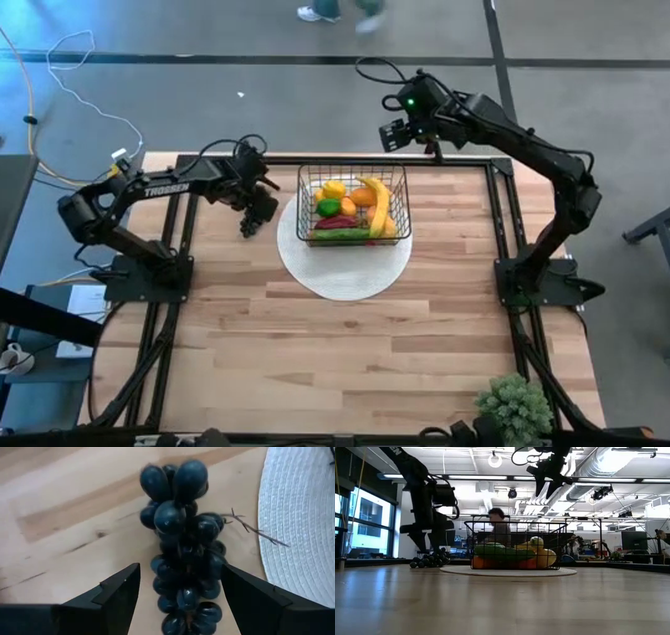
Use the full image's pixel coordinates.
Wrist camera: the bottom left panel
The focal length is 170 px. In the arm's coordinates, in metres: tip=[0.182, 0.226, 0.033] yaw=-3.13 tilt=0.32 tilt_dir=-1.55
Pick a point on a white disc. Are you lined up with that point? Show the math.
White disc: pixel (303, 525)
Where the gripper would land: (182, 568)
Error right in the picture ≈ 0.110 m
Error up in the picture ≈ 0.033 m
Picture right, in the arm's axes = (cos(yaw), sin(yaw)) = (cos(-3.13), sin(-3.13)) = (-1.000, -0.012)
Picture up, in the arm's axes = (-sin(yaw), cos(yaw)) = (0.012, -1.000)
Move = error right × picture right + error up × picture up = 0.110 × (-1.000, -0.012) + 0.033 × (0.012, -1.000) = (-0.110, -0.034) m
Goal = tip + move = (0.182, 0.226) + (-0.110, -0.034) = (0.072, 0.192) m
Length of the move = √((-0.110)² + (-0.034)²) = 0.115 m
Lined up (within 0.02 m)? 0.115 ≥ 0.02, so no
